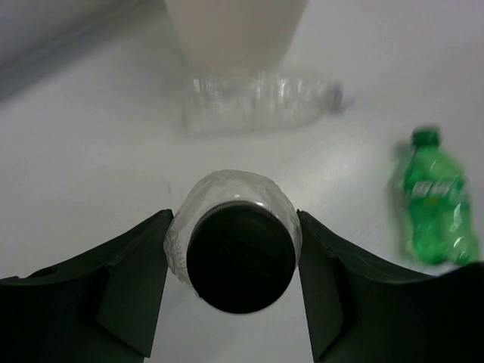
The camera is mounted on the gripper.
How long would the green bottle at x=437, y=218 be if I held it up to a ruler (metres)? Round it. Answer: Roughly 0.15m
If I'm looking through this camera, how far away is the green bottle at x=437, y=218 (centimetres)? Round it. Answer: Roughly 32cm
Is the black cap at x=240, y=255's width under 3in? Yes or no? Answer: Yes
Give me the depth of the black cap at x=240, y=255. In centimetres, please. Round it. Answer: Roughly 11cm
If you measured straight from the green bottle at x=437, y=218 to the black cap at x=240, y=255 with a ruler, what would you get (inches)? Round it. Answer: Roughly 12in
